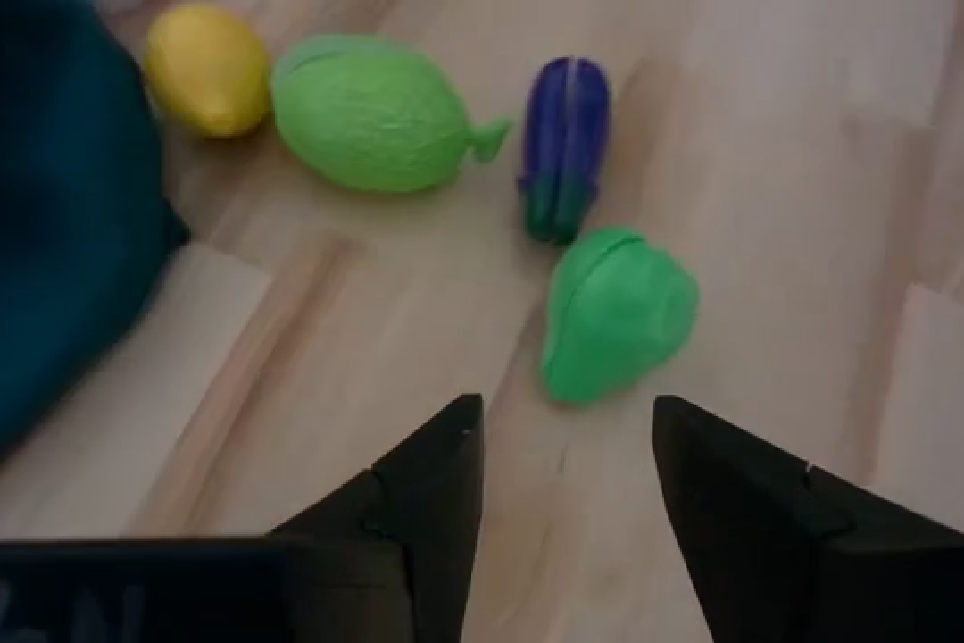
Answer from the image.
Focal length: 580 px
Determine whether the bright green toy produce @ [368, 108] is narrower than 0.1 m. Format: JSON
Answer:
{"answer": true}
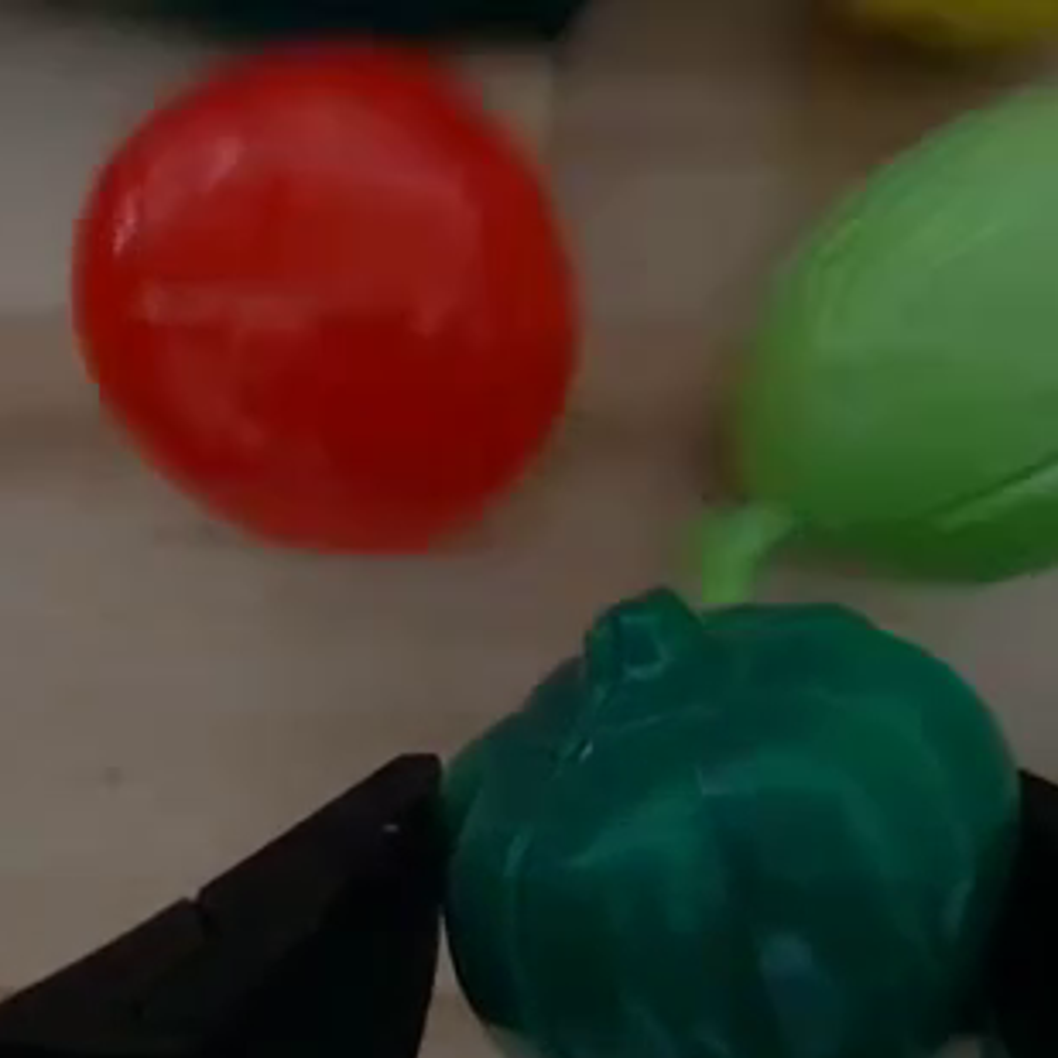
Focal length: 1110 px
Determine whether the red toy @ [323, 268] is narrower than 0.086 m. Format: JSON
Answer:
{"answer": true}
